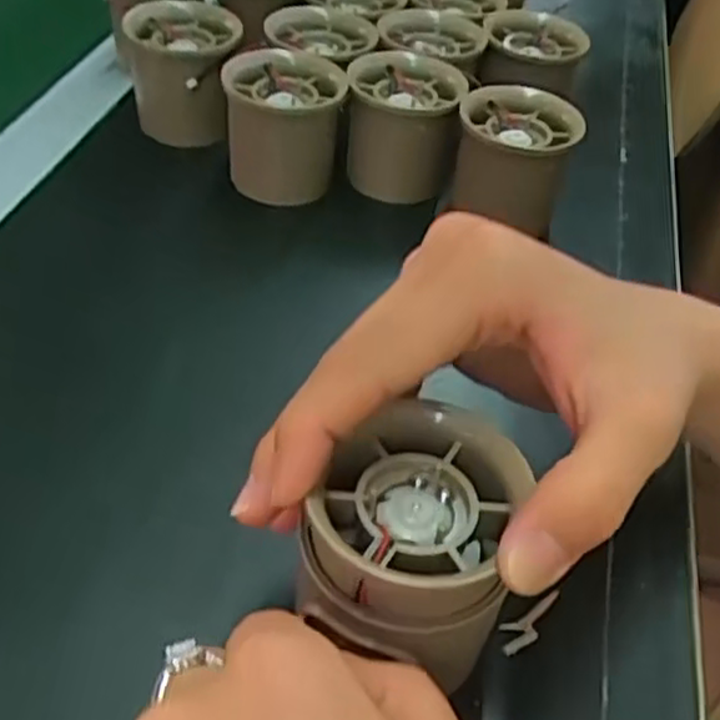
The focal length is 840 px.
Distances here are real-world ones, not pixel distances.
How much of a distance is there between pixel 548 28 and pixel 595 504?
0.358m

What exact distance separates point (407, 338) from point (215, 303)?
0.244m

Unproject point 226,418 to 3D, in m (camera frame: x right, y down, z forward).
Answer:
(-0.069, 0.031, 0.435)

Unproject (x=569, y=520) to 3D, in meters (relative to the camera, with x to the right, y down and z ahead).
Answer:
(0.046, 0.036, 0.183)

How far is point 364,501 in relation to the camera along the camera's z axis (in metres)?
0.207

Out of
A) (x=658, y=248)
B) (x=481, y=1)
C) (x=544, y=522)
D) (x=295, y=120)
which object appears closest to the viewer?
(x=544, y=522)

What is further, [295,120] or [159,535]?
[159,535]

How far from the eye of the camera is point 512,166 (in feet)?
1.235

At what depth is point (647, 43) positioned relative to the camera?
599mm

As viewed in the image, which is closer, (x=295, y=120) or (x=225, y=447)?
(x=295, y=120)

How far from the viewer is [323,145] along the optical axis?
38.4 centimetres

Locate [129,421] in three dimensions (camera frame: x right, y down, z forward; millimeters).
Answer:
(-119, 32, 434)

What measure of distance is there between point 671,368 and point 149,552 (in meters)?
0.307

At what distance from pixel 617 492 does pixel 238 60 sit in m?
0.295

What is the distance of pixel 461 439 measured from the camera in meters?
0.221

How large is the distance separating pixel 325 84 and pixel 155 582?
0.263 meters

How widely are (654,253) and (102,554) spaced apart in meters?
0.318

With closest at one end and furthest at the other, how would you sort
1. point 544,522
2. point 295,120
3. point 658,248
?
point 544,522 → point 295,120 → point 658,248

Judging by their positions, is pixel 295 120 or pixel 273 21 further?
pixel 273 21

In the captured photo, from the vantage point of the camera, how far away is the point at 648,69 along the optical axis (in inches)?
22.47

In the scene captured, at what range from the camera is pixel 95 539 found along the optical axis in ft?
1.406

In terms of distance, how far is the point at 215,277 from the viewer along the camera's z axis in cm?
42.3

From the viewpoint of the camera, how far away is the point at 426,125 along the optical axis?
0.385 meters
